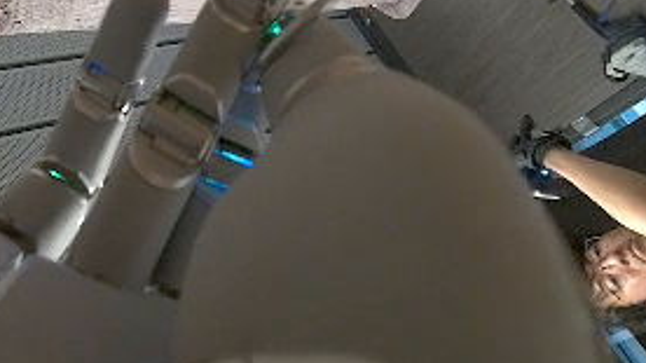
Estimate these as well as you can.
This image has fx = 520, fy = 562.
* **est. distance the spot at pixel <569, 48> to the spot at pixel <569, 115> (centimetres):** 21
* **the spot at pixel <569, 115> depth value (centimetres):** 199
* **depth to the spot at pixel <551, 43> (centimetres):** 196
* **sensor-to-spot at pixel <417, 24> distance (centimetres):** 221
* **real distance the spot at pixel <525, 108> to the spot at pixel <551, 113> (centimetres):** 8
